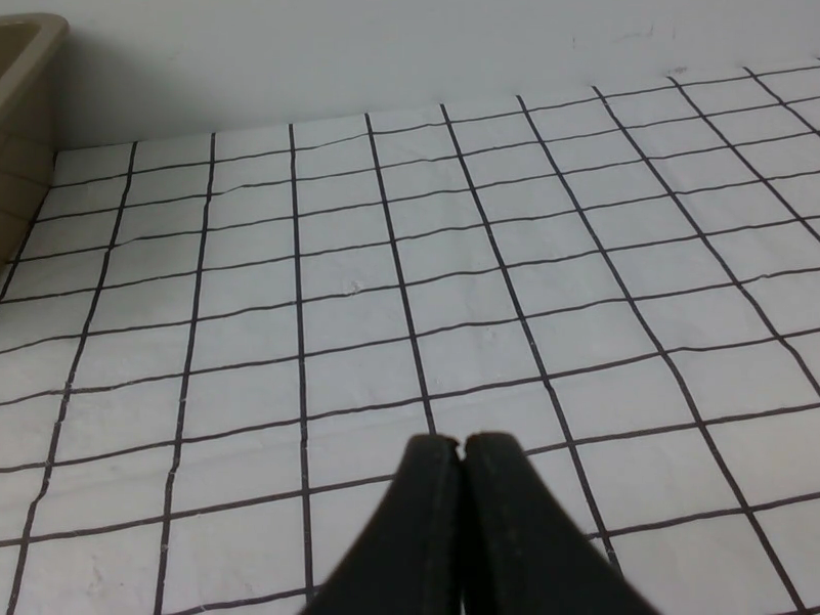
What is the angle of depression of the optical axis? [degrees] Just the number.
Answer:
36
